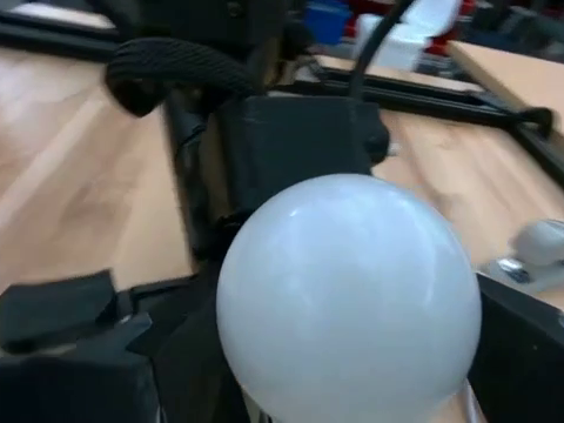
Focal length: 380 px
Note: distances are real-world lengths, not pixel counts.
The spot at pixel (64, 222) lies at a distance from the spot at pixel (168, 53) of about 169 millimeters.
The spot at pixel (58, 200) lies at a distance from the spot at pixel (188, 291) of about 217 millimeters.
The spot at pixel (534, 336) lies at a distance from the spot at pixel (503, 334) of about 9 millimeters.
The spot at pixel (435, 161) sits 383 millimeters from the camera.
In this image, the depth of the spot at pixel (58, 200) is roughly 258 millimeters.
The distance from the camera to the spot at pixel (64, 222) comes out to 244 millimeters.
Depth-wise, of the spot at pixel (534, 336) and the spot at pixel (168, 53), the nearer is the spot at pixel (534, 336).
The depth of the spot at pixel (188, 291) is 85 millimeters.
